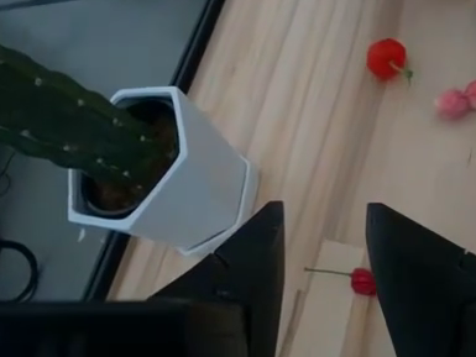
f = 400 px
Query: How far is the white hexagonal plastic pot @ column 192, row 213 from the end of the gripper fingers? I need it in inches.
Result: 10.4
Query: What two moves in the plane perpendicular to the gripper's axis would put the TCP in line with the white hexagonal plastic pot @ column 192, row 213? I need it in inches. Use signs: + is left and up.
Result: (3.8, -4.5)
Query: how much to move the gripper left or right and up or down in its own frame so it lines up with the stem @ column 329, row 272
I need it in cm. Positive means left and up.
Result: (-2.5, -16.9)
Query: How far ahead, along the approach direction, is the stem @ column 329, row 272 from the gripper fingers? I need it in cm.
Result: 20.9
